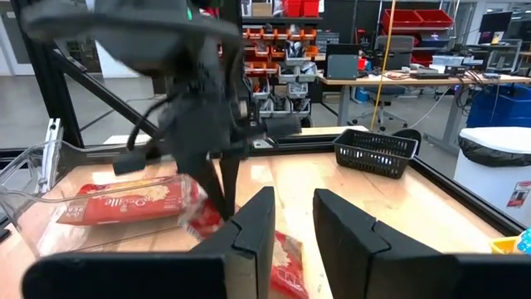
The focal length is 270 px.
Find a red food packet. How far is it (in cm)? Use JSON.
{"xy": [172, 196], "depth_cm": 38.4}
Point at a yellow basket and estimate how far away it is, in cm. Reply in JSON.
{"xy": [502, 245], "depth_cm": 28.4}
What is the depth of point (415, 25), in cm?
398.8
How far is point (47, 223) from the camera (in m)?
0.348
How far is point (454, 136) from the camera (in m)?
2.740
